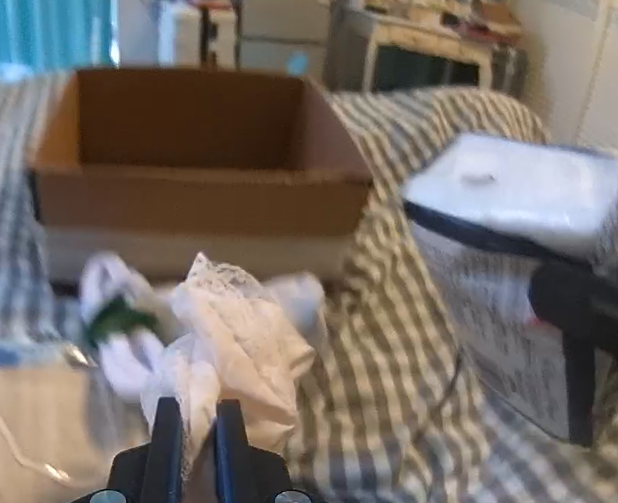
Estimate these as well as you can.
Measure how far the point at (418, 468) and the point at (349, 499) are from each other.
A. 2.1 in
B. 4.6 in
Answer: A
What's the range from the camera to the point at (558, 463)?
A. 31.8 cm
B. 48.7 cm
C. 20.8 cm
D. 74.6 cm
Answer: C
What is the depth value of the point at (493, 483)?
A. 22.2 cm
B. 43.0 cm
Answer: A
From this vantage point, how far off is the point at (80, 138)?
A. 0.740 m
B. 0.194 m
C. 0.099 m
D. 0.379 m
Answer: D
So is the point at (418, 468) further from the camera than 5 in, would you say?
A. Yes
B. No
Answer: A
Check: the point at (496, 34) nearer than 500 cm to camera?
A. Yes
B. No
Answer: A
